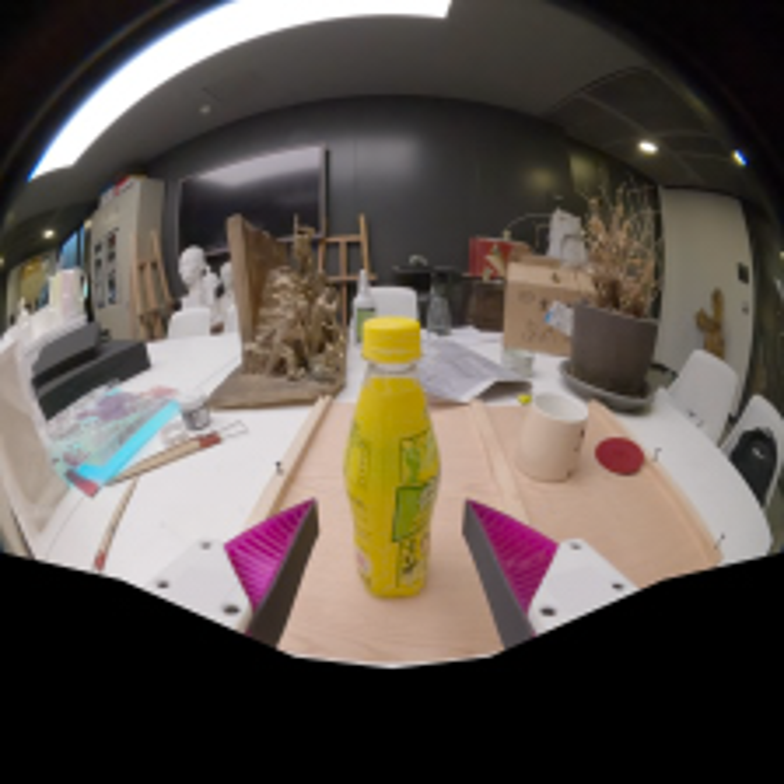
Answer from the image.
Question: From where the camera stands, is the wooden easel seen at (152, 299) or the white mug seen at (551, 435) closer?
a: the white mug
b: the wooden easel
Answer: a

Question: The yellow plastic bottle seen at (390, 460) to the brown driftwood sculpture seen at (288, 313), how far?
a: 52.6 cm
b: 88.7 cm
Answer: a

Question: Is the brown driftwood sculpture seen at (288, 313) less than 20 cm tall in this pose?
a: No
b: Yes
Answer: a

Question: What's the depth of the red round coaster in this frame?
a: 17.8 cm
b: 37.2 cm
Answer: b

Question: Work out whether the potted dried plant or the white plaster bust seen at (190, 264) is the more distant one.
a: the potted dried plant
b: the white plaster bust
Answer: b

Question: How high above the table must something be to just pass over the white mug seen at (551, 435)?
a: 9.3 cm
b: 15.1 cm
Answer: a

